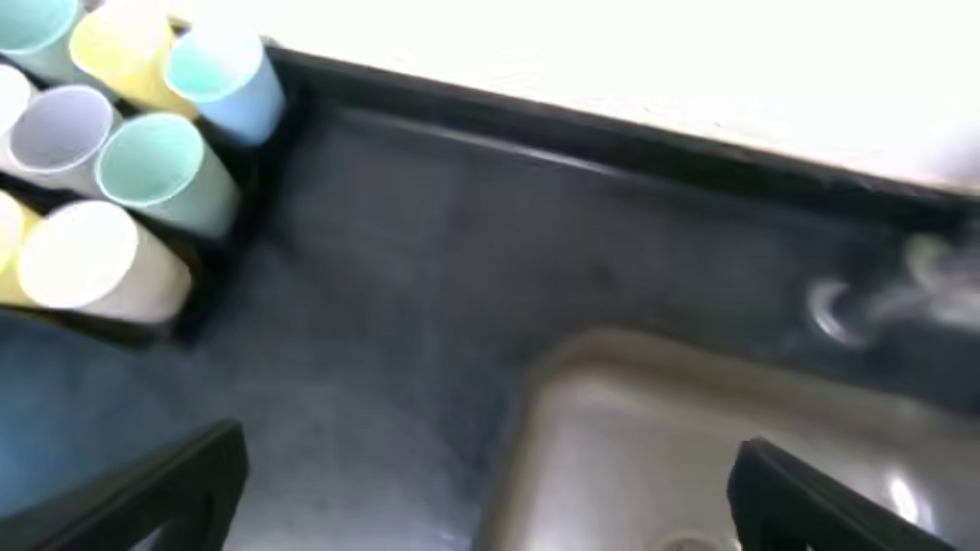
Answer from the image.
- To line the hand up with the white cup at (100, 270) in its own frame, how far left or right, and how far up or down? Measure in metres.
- left by 0.263 m, down by 0.078 m
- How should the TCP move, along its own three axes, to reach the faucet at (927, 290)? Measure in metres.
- right by 0.286 m, down by 0.088 m, forward by 0.219 m
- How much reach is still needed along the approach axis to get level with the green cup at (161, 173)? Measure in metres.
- around 0.291 m
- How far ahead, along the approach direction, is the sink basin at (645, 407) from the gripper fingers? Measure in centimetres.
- around 21.2 cm
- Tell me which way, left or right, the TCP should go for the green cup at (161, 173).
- left
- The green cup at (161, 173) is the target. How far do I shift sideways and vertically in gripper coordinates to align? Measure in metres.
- left by 0.252 m, down by 0.033 m
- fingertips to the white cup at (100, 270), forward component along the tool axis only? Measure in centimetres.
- around 21.8 cm
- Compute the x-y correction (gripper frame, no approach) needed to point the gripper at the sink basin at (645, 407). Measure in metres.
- right by 0.113 m, down by 0.186 m
